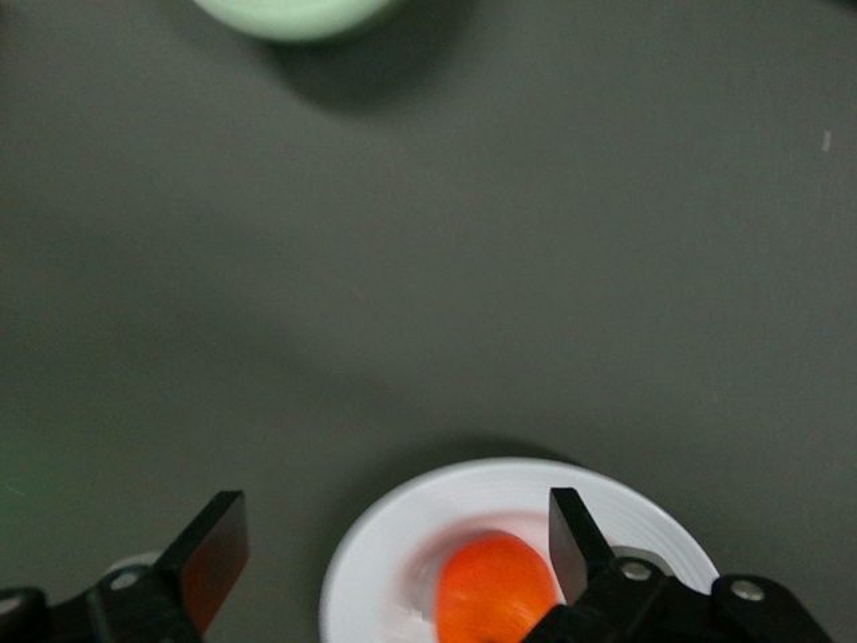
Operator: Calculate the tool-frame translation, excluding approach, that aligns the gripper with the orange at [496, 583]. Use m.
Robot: In the gripper's own frame, pointing the fingers straight at the orange at [496, 583] calls for a shift of 0.041 metres to the right and 0.071 metres down.
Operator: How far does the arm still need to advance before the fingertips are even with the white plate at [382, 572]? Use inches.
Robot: I'd say 4.4 inches.
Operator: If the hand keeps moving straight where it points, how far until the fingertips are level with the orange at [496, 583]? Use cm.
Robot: 8.3 centimetres.
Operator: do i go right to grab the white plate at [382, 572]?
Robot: No
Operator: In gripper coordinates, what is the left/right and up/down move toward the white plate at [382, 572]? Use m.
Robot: Move 0.017 metres to the left and 0.082 metres down.
